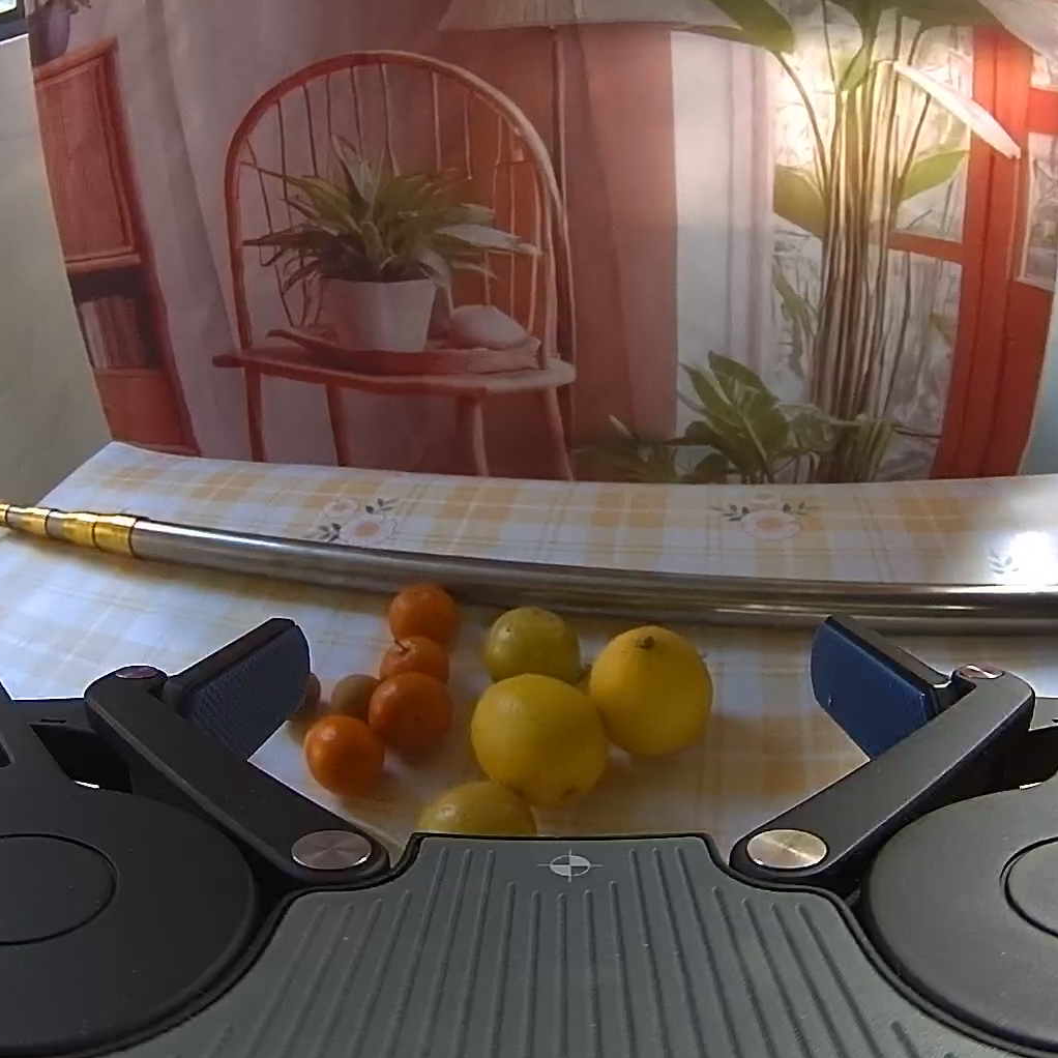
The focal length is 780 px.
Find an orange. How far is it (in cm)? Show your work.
Location: (409, 711)
Endpoints: (377, 689), (444, 734)
Size in pixels = sqrt((444 - 377)^2 + (734 - 689)^2) = 81 px
True size: about 3.7 cm
Distance = focal length * true size / size in pixels = 780 * 3.7 / 81 = 35.6 cm
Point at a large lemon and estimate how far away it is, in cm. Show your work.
Location: (650, 683)
Endpoints: (600, 715), (704, 666)
Size in pixels = sqrt((704 - 600)^2 + (715 - 666)^2) = 115 px
True size: about 5.0 cm
Distance = focal length * true size / size in pixels = 780 * 5.0 / 115 = 33.9 cm
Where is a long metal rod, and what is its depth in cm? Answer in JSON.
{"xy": [783, 604], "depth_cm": 39.5}
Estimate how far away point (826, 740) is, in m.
0.335
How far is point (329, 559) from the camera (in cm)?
44.8
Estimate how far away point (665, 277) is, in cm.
76.0
